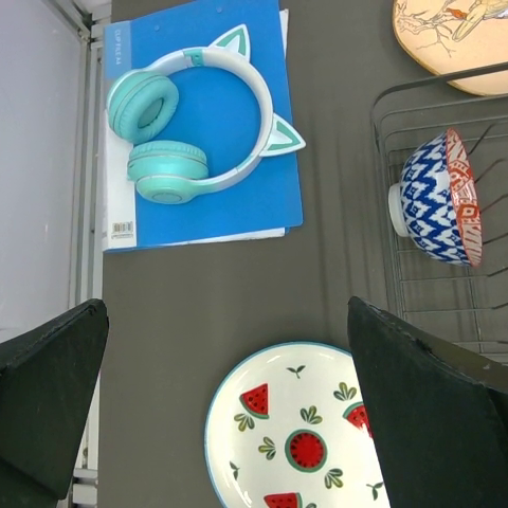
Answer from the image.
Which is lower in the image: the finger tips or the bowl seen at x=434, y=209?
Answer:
The finger tips are lower in the image.
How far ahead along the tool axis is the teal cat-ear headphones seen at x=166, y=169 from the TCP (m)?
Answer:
Around 0.265 metres forward.
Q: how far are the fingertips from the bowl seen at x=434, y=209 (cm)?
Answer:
The gap is 23.2 centimetres.
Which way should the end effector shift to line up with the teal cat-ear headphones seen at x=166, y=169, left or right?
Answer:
Left, as far as I can tell.
